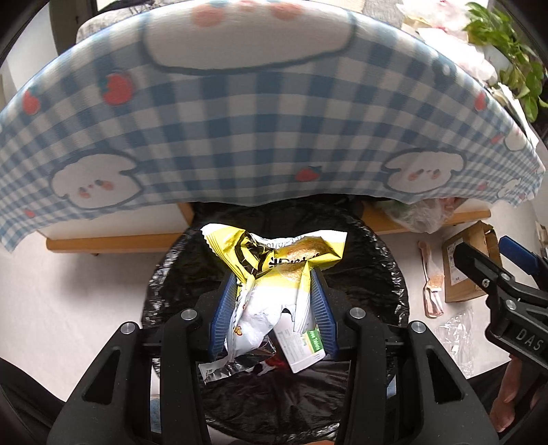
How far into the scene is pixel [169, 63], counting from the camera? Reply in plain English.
Its depth is about 7 cm.
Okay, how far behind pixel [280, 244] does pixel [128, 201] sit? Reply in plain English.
Around 5 cm, I think.
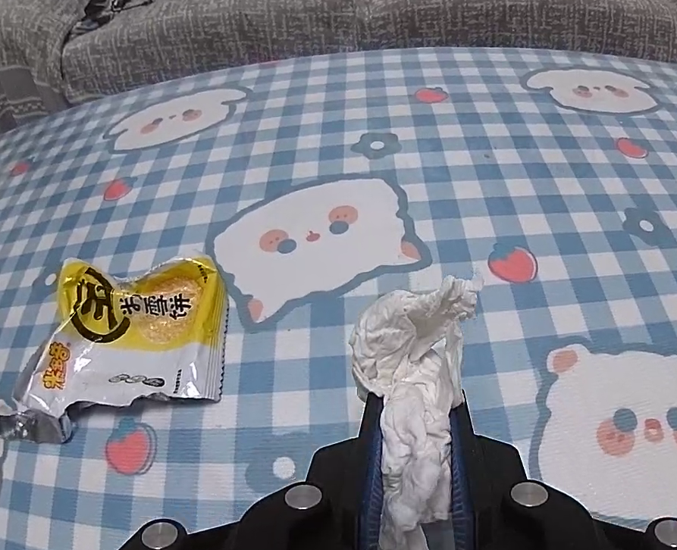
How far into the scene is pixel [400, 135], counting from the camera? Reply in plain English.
Its depth is about 28 cm.
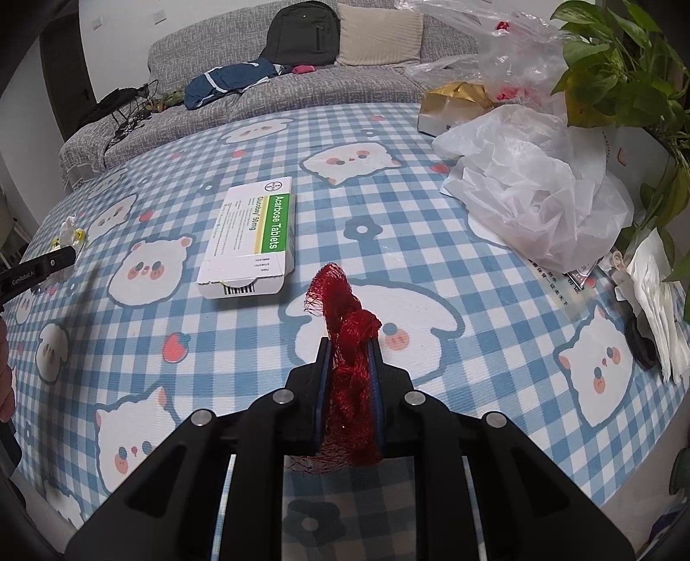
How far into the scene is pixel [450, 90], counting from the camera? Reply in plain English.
Its depth is about 26 cm.
